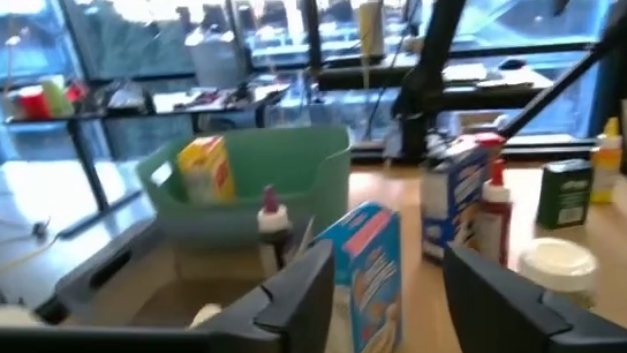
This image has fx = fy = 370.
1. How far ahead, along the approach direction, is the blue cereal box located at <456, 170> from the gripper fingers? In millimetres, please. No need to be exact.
264
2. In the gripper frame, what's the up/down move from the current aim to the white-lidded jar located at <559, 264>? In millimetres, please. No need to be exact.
down 68
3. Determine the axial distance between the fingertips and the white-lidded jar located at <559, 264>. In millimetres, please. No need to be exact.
108
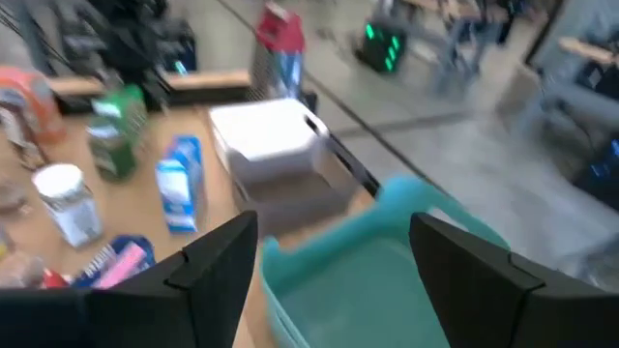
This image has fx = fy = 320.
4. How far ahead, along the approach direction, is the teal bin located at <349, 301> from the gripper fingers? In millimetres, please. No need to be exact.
233
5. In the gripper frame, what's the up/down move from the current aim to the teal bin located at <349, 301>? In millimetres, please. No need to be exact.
down 248
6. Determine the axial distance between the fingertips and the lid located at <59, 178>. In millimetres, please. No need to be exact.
242
